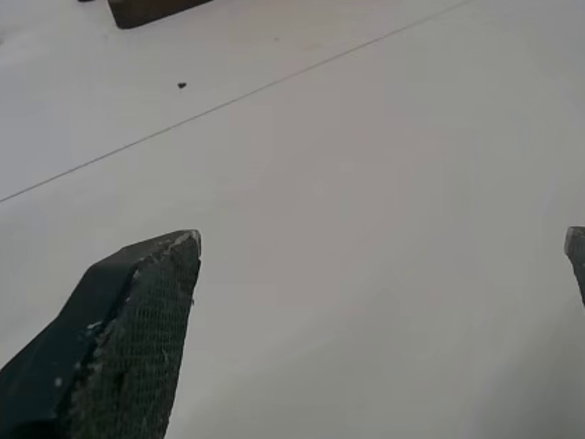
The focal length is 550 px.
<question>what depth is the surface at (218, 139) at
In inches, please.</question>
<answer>10.1 in</answer>
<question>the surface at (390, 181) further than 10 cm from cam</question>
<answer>yes</answer>
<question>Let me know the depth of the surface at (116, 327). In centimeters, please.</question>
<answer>7.0 cm</answer>
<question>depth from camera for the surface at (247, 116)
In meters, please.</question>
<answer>0.269 m</answer>
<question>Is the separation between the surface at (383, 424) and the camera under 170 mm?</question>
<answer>yes</answer>
